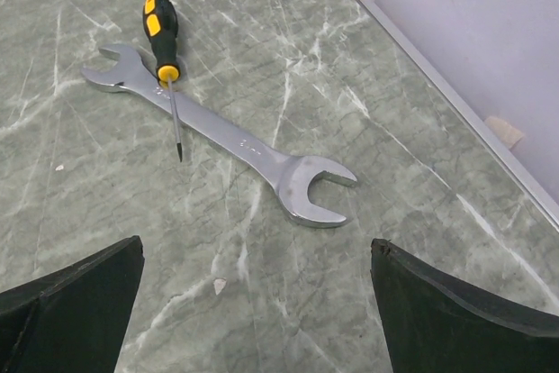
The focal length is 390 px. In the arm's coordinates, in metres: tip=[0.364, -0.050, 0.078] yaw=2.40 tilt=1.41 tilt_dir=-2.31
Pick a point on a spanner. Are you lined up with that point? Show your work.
Spanner: pixel (289, 172)
Going straight down, the gripper lands at: (262, 301)
Error right in the picture: about 0.017 m
Error up in the picture: about 0.078 m
Picture right, in the arm's axes = (cos(yaw), sin(yaw)) = (cos(2.40), sin(2.40)) = (-0.737, 0.675)
Picture up, in the arm's axes = (-sin(yaw), cos(yaw)) = (-0.675, -0.737)
Move = error right * picture right + error up * picture up = 0.017 * (-0.737, 0.675) + 0.078 * (-0.675, -0.737) = (-0.065, -0.046) m
Target = tip + move = (0.364, -0.050) + (-0.065, -0.046) = (0.299, -0.096) m
Length of the move = sqrt((-0.065)^2 + (-0.046)^2) = 0.080 m
Lined up (within 0.02 m)? 0.080 >= 0.02, so no
